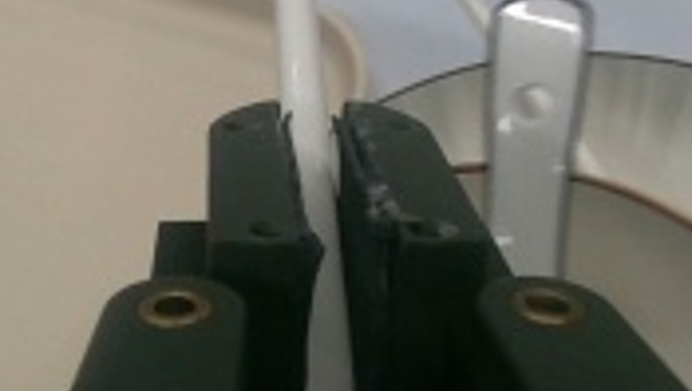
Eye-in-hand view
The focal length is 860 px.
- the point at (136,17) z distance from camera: 28.9 centimetres
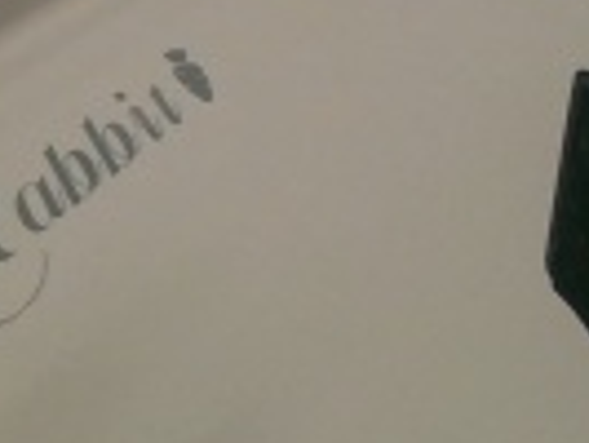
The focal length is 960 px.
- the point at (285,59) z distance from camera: 27.0 centimetres
